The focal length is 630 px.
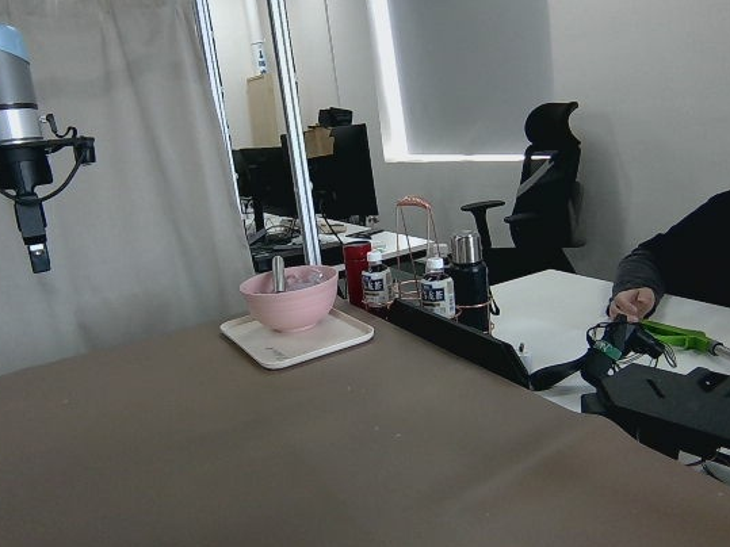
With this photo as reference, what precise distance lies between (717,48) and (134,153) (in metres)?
2.12

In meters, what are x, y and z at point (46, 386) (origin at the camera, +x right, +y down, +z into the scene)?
(-0.574, 0.204, 1.121)

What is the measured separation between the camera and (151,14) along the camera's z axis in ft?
5.78

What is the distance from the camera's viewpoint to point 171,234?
1885 mm

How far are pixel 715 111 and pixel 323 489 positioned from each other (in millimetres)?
2367

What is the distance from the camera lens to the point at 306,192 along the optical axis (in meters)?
1.41

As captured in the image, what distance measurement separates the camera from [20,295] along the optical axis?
1725 mm

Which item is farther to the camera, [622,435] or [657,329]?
[657,329]

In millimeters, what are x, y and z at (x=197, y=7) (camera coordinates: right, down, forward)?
(-494, -783, 1809)

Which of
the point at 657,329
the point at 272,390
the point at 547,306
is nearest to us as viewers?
the point at 272,390

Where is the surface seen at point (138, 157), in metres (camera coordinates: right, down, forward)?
(-0.662, -0.339, 1.809)

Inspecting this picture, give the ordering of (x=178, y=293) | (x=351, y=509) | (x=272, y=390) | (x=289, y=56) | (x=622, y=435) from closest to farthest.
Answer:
1. (x=351, y=509)
2. (x=622, y=435)
3. (x=272, y=390)
4. (x=289, y=56)
5. (x=178, y=293)

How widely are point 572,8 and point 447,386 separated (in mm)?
2543

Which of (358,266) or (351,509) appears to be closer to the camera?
(351,509)

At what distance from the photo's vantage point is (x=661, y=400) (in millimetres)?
757

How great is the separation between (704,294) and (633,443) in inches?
34.07

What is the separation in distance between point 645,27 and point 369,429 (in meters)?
2.43

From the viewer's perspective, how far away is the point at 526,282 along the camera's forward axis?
5.497 feet

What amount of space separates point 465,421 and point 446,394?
0.09 meters

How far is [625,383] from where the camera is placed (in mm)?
811

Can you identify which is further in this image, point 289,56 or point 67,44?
point 67,44

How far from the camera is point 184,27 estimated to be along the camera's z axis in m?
1.81

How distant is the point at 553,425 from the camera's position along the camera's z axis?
30.42 inches
